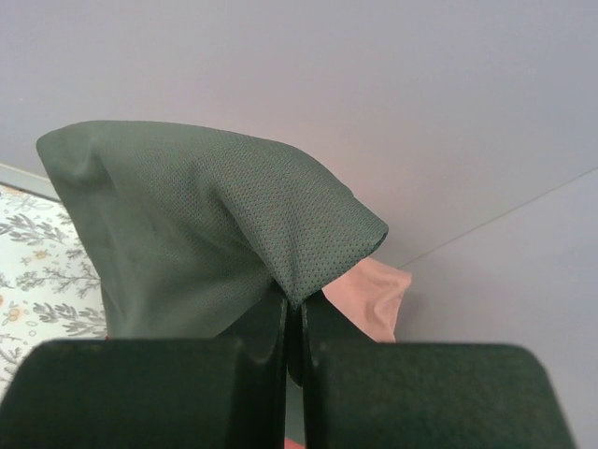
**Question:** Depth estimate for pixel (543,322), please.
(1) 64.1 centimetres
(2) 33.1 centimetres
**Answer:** (2) 33.1 centimetres

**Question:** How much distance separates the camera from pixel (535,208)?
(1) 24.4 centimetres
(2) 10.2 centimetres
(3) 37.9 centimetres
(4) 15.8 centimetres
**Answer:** (3) 37.9 centimetres

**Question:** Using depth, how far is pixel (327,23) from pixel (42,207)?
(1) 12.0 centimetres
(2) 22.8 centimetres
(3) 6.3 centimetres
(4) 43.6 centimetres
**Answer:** (4) 43.6 centimetres

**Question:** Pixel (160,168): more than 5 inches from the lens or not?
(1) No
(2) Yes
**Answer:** (2) Yes

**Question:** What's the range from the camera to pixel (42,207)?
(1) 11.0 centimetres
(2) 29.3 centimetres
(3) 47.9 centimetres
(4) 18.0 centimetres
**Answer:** (3) 47.9 centimetres

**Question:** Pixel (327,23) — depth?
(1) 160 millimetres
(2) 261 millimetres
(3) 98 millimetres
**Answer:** (2) 261 millimetres

